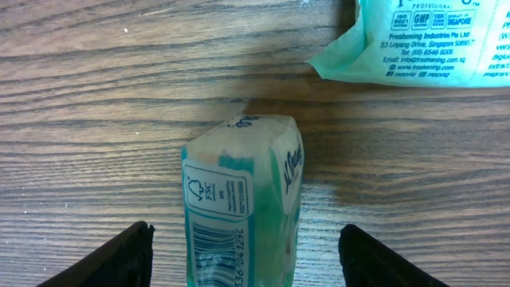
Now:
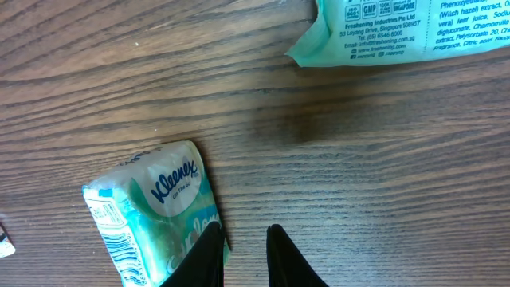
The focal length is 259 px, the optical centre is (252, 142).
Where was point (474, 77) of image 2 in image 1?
[507, 112]
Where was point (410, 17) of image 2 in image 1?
[464, 34]
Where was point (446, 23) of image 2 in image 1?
[505, 46]
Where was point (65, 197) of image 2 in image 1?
[16, 201]
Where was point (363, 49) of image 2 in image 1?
[404, 66]
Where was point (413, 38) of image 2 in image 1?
[463, 60]
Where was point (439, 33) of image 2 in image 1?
[494, 57]
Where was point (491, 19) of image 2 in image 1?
out of view
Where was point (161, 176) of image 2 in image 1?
moved
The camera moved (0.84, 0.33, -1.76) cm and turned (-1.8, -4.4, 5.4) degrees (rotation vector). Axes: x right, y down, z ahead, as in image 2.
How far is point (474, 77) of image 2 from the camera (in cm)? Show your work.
Match in image 1: (507, 112)
Lens distortion: small
With the camera's turn undone = (507, 112) rotated by (1.8, 4.4, -5.4) degrees = (546, 74)
Disparity in x = 546 - 474 = 72 px
Pixels from centre = 546 - 252 = 294 px
Depth = (focal length * move right - pixels from centre * move ahead) / disparity = (259 * 0.84 - 294 * (-1.76)) / 72 = (217.56 - (-517.44)) / 72 = 735 / 72 = 10.2 cm
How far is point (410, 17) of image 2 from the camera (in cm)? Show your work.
Match in image 1: (464, 34)
Lens distortion: small
With the camera's turn undone = (464, 34) rotated by (1.8, 4.4, -5.4) degrees = (490, -6)
Disparity in x = 490 - 410 = 80 px
Pixels from centre = 490 - 252 = 238 px
Depth = (focal length * move right - pixels from centre * move ahead) / disparity = (259 * 0.84 - 238 * (-1.76)) / 80 = (217.56 - (-418.88)) / 80 = 636.44 / 80 = 8.0 cm
